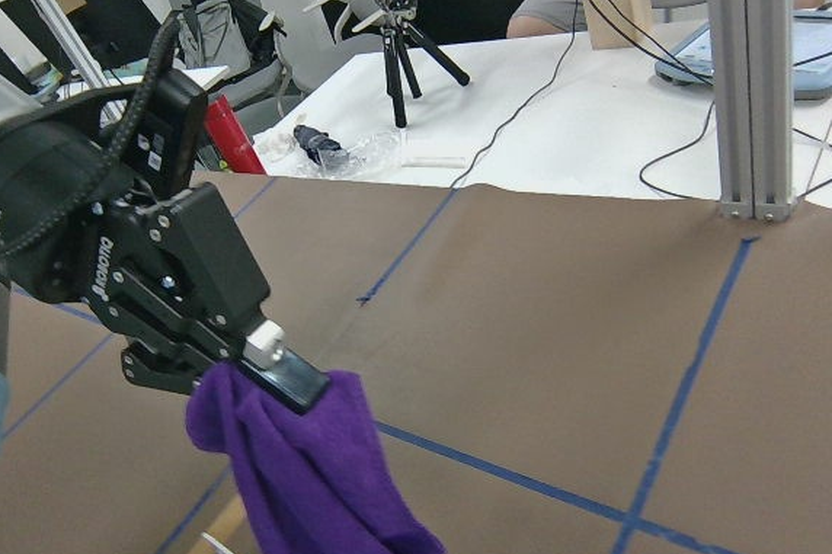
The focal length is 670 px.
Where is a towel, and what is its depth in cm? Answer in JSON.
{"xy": [342, 541], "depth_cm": 28.6}
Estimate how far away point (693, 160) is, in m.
1.00
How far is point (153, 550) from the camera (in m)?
0.69
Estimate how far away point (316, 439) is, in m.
0.29
